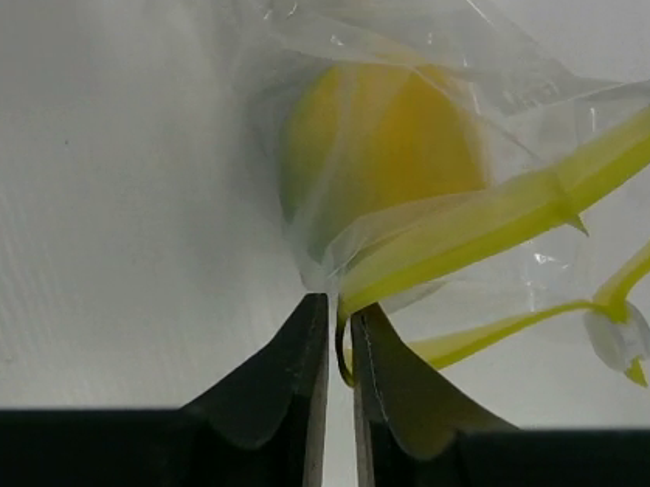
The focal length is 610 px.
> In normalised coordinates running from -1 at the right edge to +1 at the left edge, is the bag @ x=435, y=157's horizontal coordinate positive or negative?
negative
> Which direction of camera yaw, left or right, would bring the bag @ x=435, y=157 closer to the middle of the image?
right
